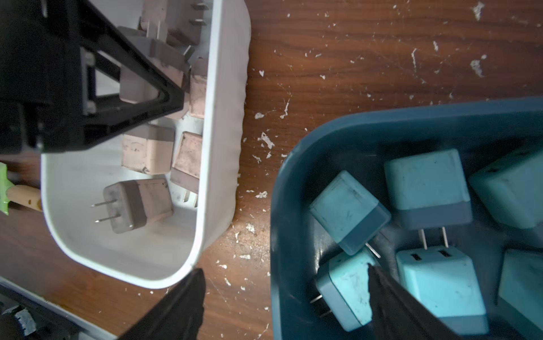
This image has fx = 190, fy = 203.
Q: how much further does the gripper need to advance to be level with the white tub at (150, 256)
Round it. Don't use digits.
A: Two inches
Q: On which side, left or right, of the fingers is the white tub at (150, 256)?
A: Left
